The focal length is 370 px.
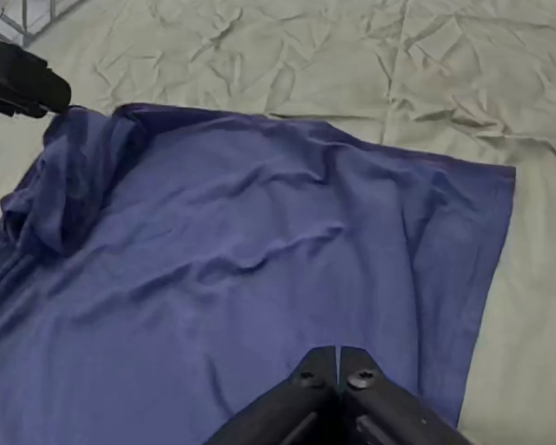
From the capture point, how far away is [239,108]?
0.37 meters

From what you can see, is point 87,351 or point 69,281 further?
point 69,281

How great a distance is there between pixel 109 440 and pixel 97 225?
0.18 m

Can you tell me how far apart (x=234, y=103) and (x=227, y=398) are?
28.1 centimetres

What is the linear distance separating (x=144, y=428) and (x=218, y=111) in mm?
281

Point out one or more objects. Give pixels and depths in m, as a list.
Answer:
- shirt [224,267]: 0.254 m

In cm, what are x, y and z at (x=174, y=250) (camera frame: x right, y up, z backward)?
(-7.7, -2.1, -27.3)

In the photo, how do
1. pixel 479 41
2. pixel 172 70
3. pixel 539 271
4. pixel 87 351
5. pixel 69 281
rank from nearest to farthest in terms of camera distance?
pixel 539 271 < pixel 87 351 < pixel 69 281 < pixel 479 41 < pixel 172 70

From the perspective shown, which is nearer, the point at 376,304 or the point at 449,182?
the point at 376,304

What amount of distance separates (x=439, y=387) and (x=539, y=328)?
0.07 metres

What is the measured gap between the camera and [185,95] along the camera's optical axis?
40.5 cm

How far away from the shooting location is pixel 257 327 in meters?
0.22

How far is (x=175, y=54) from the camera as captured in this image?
48.4cm

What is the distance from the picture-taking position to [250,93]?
0.38 metres

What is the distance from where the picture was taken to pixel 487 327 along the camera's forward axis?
0.19m

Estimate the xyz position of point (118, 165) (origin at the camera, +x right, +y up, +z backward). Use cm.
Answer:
(-15.7, 5.2, -34.4)

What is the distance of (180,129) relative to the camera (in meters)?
0.36

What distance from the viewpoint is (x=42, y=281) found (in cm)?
28.4
